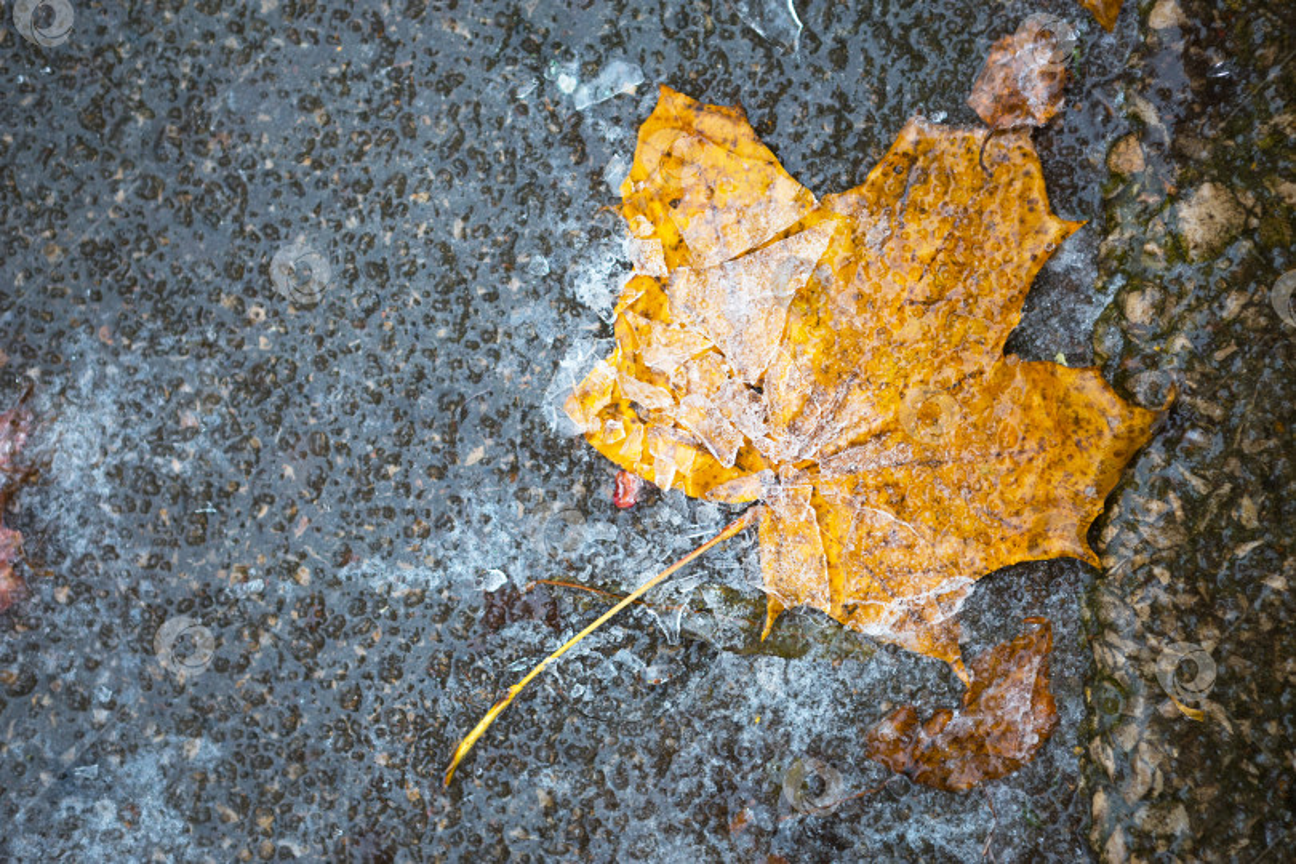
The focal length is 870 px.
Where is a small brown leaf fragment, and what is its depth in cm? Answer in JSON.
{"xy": [980, 722], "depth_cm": 17.6}
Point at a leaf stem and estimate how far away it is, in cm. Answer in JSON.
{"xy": [586, 632], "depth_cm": 17.7}
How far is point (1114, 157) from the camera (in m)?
0.171
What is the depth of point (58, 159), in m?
0.177
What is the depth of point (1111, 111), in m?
0.170
